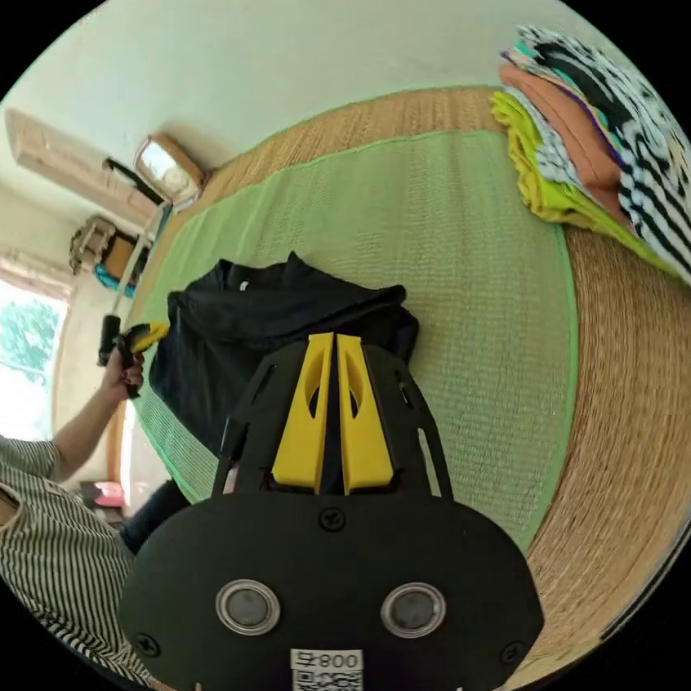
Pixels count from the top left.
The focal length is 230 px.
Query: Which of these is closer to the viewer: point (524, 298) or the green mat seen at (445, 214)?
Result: Point (524, 298).
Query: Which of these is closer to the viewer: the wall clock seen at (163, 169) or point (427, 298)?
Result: Point (427, 298).
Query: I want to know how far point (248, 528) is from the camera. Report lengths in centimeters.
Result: Around 4.0 centimeters.
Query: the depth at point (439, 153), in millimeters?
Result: Around 264 millimeters.
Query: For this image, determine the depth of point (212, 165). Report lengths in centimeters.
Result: Around 66.9 centimeters.
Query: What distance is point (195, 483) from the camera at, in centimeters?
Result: Around 32.6 centimeters.
